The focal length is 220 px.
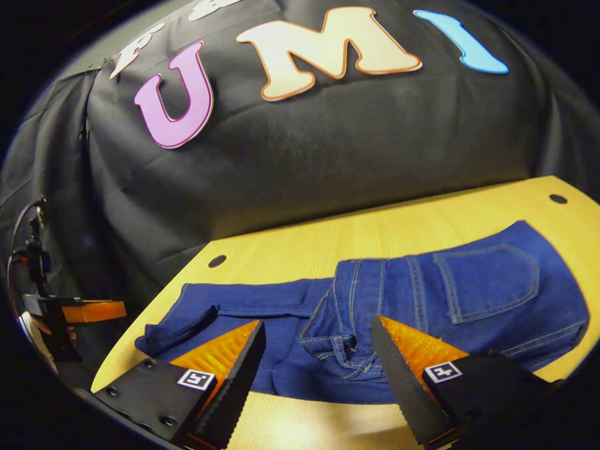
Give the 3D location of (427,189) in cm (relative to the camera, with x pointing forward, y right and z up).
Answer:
(43.3, 29.6, 9.7)

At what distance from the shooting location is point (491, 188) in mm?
372

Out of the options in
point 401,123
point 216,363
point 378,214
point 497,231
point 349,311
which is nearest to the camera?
point 216,363

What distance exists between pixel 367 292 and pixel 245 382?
16.2cm

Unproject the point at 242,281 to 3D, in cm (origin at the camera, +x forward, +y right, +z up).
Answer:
(43.5, -12.5, -13.6)

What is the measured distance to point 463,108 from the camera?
0.300 m

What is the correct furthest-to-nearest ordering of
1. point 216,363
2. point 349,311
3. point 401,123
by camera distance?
point 401,123 → point 349,311 → point 216,363

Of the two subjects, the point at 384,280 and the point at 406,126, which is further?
the point at 406,126

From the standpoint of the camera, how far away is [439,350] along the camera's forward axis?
7.5cm

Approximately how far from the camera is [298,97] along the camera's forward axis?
1.256ft

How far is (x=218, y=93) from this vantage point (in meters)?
0.403

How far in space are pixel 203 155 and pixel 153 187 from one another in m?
0.266

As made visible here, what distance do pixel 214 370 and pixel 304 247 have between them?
1.319 feet

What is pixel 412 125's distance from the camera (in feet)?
1.187

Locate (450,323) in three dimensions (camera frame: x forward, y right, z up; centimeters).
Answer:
(13.7, 13.3, -9.9)

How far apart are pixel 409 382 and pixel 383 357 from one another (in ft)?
0.132

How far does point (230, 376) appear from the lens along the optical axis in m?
0.070

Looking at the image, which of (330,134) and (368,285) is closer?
(368,285)

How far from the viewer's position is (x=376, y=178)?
1.482ft

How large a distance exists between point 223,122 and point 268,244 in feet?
1.209

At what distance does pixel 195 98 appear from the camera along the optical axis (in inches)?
16.07

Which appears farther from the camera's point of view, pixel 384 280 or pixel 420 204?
pixel 420 204

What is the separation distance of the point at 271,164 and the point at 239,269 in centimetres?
28.8
